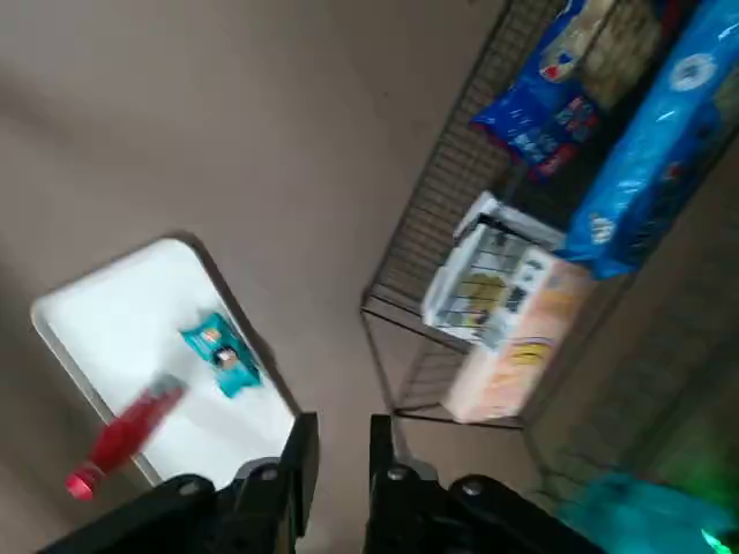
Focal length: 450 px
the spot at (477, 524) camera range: 9.5 centimetres
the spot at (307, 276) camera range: 56.3 centimetres
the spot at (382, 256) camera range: 54.4 centimetres
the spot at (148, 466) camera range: 68.1 centimetres
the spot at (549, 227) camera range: 46.9 centimetres
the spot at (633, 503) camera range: 18.4 centimetres
